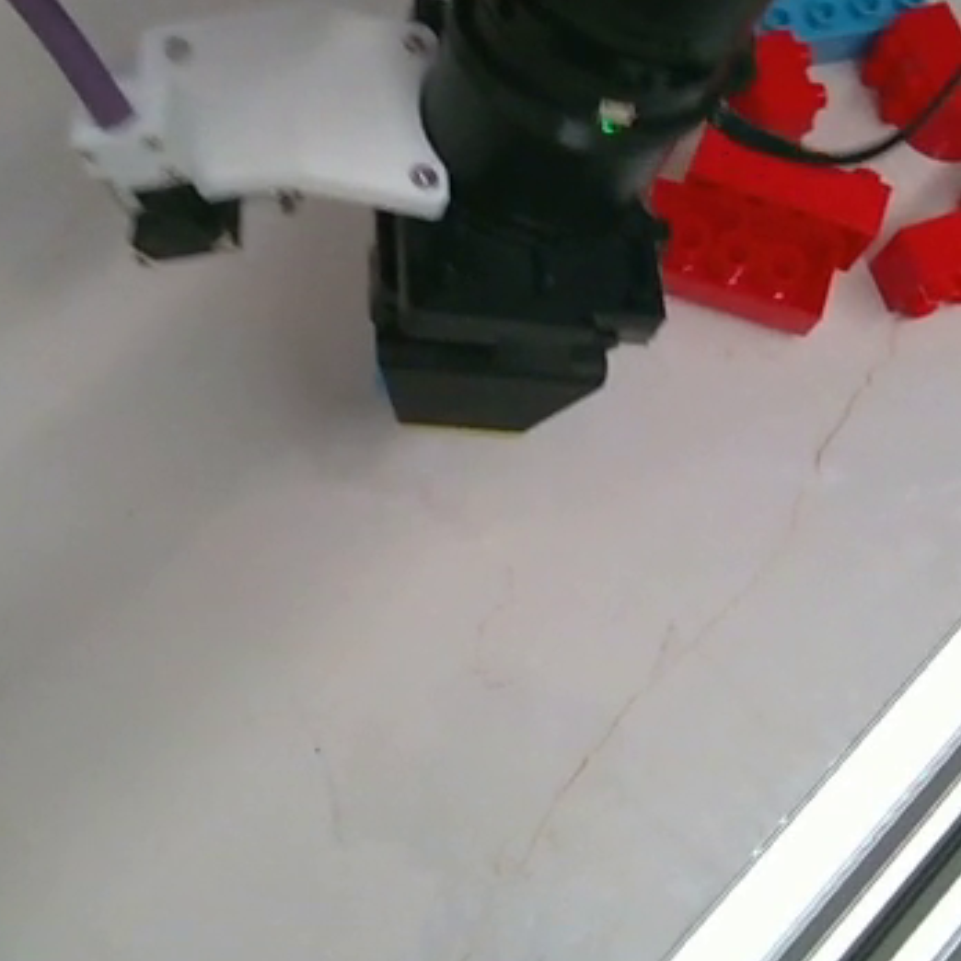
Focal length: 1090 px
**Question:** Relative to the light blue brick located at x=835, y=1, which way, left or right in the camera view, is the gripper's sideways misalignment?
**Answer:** Left

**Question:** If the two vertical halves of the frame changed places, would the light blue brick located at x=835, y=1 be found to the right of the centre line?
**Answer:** No

